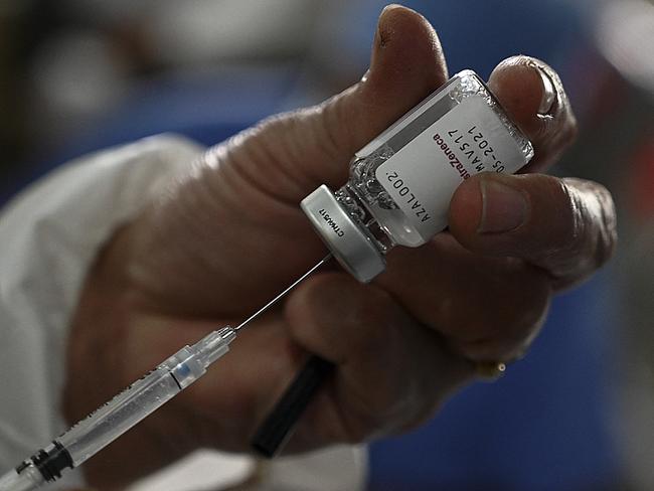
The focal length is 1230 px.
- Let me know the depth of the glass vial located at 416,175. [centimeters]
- Approximately 22.5 cm
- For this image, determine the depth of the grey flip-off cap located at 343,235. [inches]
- Approximately 9.3 in
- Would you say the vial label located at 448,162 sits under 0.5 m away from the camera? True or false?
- True
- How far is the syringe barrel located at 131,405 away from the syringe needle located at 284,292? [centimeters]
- Approximately 4.2 cm
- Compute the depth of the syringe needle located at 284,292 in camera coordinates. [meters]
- Approximately 0.269 m
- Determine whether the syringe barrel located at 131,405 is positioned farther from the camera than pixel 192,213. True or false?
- False
